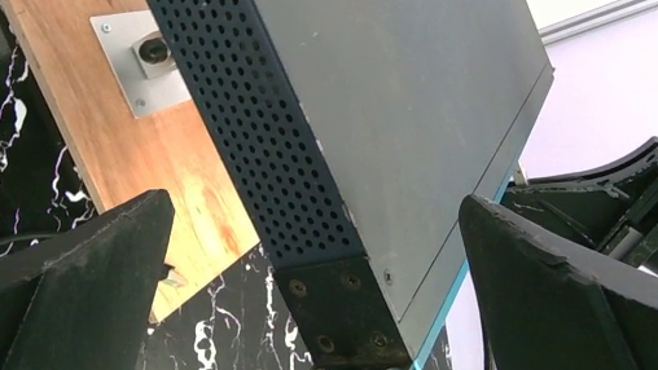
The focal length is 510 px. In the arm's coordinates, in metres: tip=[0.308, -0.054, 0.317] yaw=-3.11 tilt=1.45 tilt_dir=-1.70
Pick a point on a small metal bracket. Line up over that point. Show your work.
Small metal bracket: pixel (154, 87)
Spot straight below the gripper: (314, 206)
Gap right in the picture ≈ 0.115 m, ignoring height (the point only appears left of the landing spot because of the viewpoint)
Gap up in the picture ≈ 0.226 m
Picture right, in the arm's axes = (cos(yaw), sin(yaw)) = (cos(-3.11), sin(-3.11)) = (-1.000, -0.032)
Picture up, in the arm's axes = (-sin(yaw), cos(yaw)) = (0.032, -1.000)
Move = gap right · picture right + gap up · picture up = 0.115 · (-1.000, -0.032) + 0.226 · (0.032, -1.000) = (-0.108, -0.230) m
Goal = tip + move = (0.308, -0.054) + (-0.108, -0.230) = (0.200, -0.284) m
Length of the move = √((-0.108)² + (-0.230)²) = 0.254 m
Already lined up (within 0.02 m)? 0.254 ≥ 0.02, so no
